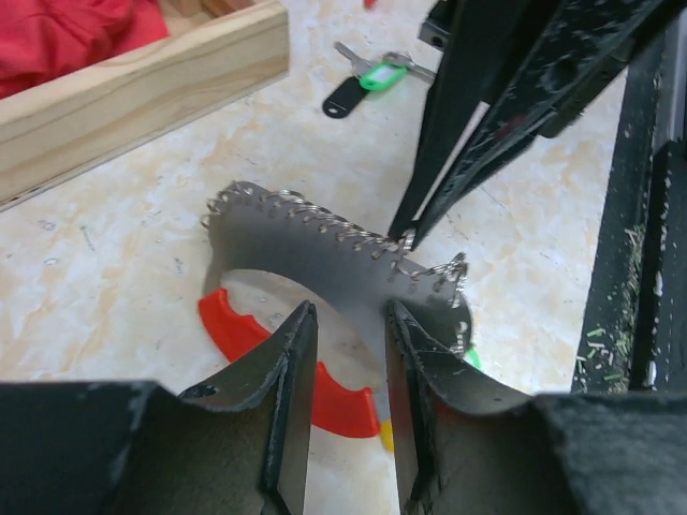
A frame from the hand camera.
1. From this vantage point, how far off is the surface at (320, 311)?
around 0.236 m
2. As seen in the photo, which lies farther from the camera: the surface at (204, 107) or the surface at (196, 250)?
the surface at (204, 107)
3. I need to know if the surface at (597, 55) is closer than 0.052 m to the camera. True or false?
false
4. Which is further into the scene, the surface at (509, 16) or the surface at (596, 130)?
the surface at (596, 130)
